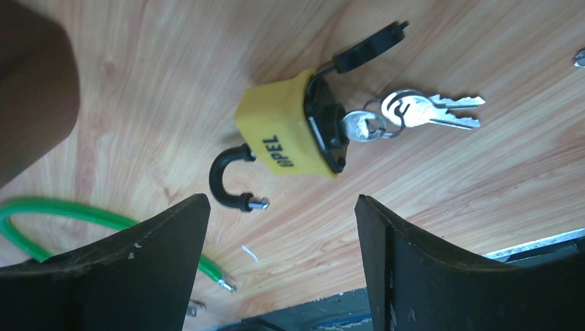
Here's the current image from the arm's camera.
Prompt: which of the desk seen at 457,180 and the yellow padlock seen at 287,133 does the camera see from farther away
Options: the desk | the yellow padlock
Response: the desk

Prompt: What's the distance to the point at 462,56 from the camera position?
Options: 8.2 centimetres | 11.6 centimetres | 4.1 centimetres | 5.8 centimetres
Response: 11.6 centimetres

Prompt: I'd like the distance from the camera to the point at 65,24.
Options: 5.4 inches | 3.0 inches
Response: 5.4 inches

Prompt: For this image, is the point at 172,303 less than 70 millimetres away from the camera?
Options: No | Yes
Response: No

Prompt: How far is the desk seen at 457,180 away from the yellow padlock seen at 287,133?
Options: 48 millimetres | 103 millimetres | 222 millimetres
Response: 103 millimetres

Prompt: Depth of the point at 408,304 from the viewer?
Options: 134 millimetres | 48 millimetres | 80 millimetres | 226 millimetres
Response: 80 millimetres

